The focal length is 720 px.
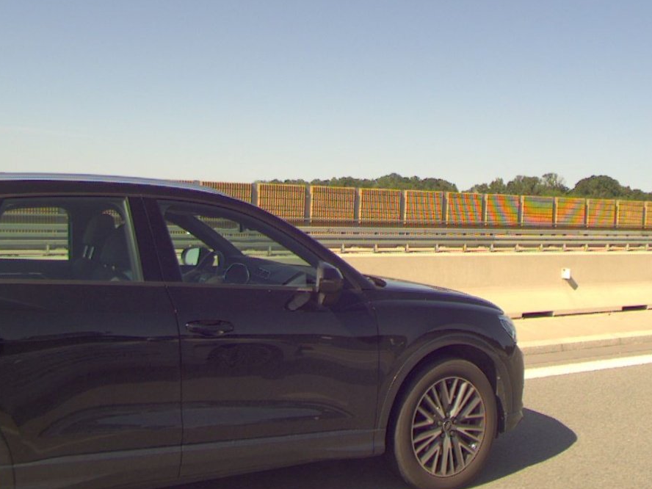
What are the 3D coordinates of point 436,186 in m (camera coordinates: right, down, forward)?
(4.22, -2.16, 27.55)

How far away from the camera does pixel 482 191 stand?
2880cm

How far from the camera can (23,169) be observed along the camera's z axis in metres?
20.1

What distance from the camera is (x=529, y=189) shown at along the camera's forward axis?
3007 cm

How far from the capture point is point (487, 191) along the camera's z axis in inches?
1137

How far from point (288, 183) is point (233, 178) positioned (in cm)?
201

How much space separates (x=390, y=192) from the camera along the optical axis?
26.4m

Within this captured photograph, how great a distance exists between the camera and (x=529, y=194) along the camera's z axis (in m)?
30.1

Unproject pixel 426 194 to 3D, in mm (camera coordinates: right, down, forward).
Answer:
(3802, -1887, 27387)

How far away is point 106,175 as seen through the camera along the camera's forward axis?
2119 centimetres

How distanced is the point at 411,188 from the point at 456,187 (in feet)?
7.24

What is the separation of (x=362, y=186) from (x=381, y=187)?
0.82m

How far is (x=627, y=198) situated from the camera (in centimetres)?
3336

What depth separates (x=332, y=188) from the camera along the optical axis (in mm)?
25166

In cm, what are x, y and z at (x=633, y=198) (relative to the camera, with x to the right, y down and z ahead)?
(1431, -211, 3358)
